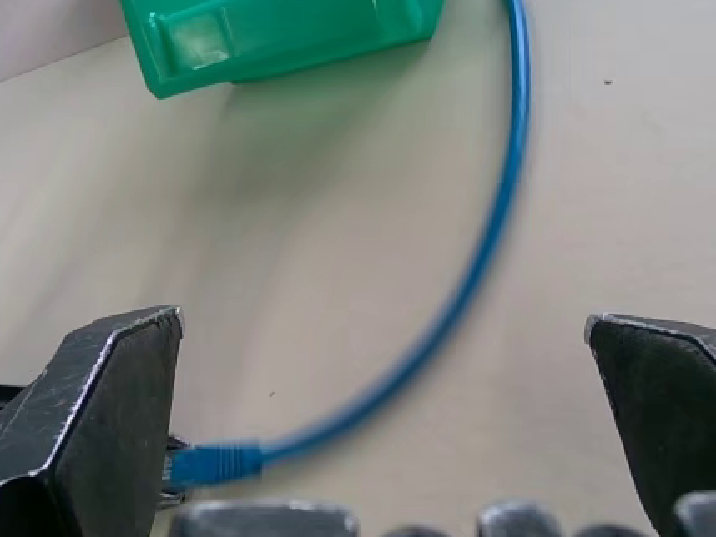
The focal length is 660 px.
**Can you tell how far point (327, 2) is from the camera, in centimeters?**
21.0 cm

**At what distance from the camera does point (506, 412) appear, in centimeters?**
15.2 cm

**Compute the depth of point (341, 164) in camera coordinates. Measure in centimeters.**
22.5 cm

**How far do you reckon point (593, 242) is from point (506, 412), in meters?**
0.047 m

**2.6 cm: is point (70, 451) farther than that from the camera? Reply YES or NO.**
YES

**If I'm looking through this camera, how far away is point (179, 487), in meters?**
0.184 m

